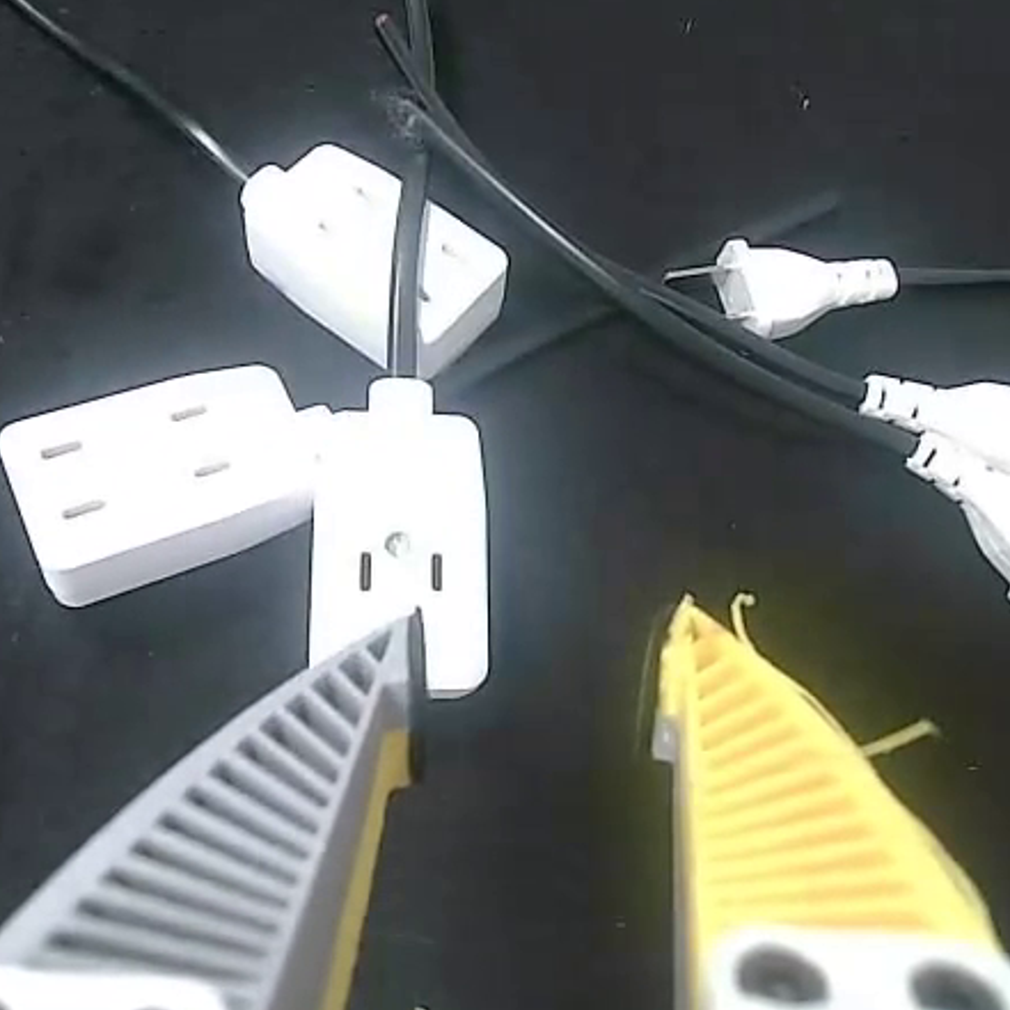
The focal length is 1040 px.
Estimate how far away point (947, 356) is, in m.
0.235
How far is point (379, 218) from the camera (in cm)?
20.9
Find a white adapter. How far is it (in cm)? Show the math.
Location: (143, 484)
Edge pixels: (24, 522), (326, 421)
Apparent size = √((326 - 24)² + (522 - 421)²) = 318 px
Physical size ≈ 5.2 cm
Depth = focal length · physical size / apparent size = 1040 · 5.2 / 318 = 17.0 cm
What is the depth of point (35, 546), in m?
0.169
